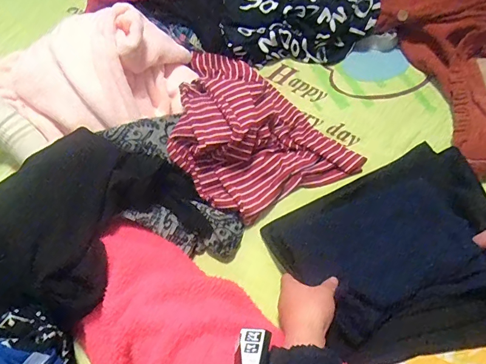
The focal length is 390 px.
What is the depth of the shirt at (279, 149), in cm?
62.8
